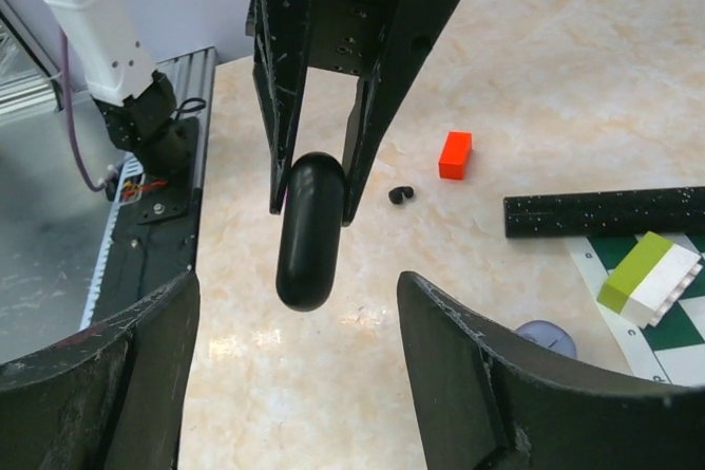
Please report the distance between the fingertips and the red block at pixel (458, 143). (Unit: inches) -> 15.7 inches.
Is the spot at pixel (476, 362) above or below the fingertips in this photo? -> Below.
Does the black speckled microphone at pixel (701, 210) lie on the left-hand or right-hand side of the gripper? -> Right.
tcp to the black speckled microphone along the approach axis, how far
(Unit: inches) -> 6.4 inches.
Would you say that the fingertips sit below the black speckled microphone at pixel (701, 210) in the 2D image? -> Yes.
